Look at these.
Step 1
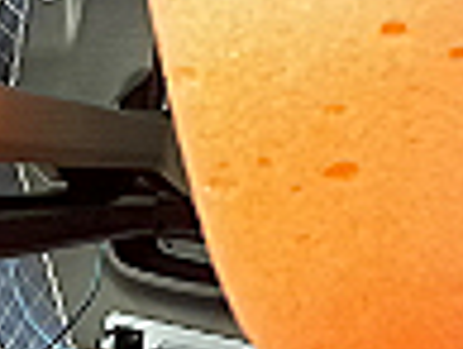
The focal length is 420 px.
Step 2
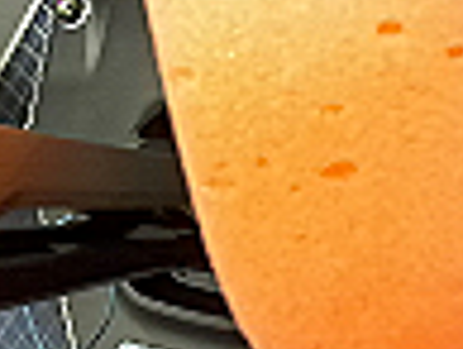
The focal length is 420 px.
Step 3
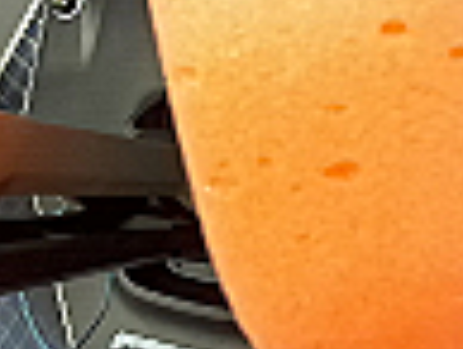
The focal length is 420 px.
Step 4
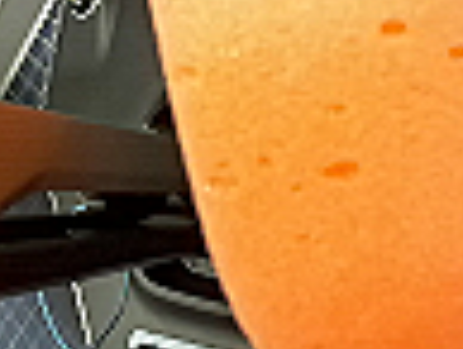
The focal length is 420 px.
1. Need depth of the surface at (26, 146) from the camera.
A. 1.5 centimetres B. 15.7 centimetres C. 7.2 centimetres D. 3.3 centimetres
B
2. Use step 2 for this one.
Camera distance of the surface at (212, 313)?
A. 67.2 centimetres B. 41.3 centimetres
B
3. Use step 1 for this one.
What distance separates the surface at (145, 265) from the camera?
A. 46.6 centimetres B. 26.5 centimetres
A
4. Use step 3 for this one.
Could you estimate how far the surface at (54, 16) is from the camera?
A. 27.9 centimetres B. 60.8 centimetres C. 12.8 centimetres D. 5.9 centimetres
B
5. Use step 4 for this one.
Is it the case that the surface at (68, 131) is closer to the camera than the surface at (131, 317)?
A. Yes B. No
A
